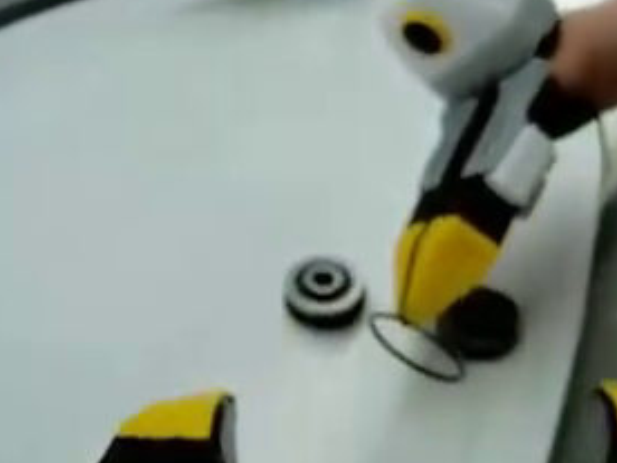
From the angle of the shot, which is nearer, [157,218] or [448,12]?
[448,12]

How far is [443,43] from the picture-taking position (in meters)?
0.211

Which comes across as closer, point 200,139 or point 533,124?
point 533,124

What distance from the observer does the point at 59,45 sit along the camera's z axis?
0.698m

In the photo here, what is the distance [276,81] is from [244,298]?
0.318 meters

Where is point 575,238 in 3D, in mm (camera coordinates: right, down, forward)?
(183, 8, 293)

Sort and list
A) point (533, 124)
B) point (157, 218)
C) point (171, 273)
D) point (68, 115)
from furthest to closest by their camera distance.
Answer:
point (68, 115)
point (157, 218)
point (171, 273)
point (533, 124)

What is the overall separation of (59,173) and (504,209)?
1.193 ft

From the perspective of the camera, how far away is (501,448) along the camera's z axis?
189mm

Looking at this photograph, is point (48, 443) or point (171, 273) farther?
point (171, 273)

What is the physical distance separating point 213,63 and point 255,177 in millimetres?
280

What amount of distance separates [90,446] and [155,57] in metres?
0.539

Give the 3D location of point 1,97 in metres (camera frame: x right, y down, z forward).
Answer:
(-0.432, -0.161, 0.535)

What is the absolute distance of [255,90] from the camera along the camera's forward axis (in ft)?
1.632

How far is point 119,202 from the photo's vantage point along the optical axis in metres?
0.346

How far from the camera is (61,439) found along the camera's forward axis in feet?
0.648

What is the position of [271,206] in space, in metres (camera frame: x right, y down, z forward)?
(-0.026, -0.017, 0.336)

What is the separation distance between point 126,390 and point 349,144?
27.1 cm

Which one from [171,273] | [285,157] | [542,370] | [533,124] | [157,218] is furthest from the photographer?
[285,157]

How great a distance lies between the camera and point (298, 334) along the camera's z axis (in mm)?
249

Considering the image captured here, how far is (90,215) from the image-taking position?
0.333 meters

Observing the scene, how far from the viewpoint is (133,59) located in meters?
0.608

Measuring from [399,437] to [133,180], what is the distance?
0.925 feet
